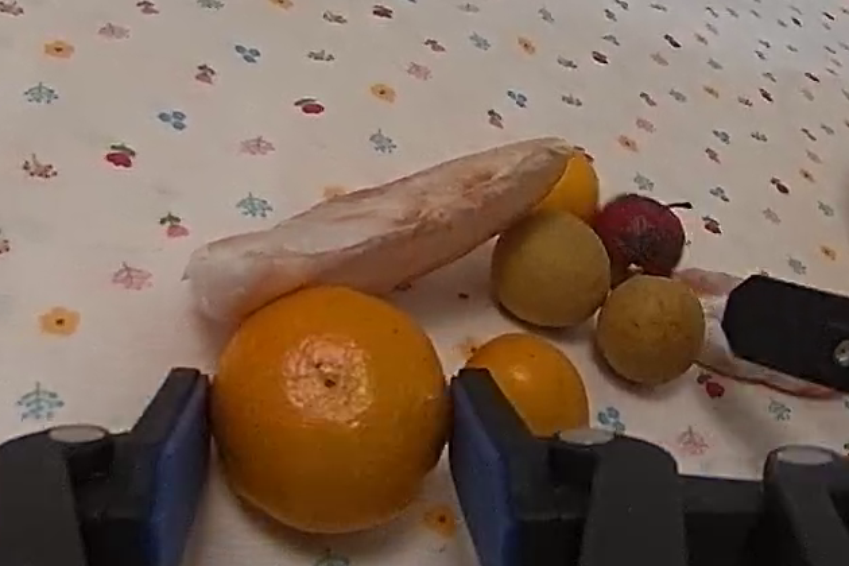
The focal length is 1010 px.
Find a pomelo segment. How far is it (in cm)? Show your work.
Location: (388, 224)
Opposite edges: (375, 186), (406, 286)
Span in the image = sqrt((406 - 375)**2 + (286 - 186)**2) = 105 px
Real span ~ 2.1 cm
Distance = focal length * real span / span in the image = 1010 * 2.1 / 105 = 20.2 cm
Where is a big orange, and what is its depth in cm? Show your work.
Location: (330, 400)
Opposite edges: (330, 286), (330, 538)
Span in the image = 538 - 286 = 252 px
Real span ~ 3.8 cm
Distance = focal length * real span / span in the image = 1010 * 3.8 / 252 = 15.2 cm
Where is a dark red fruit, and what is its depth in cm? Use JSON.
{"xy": [640, 235], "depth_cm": 23.8}
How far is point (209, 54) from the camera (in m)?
0.27
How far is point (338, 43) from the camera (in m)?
0.30
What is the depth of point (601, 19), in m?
0.38
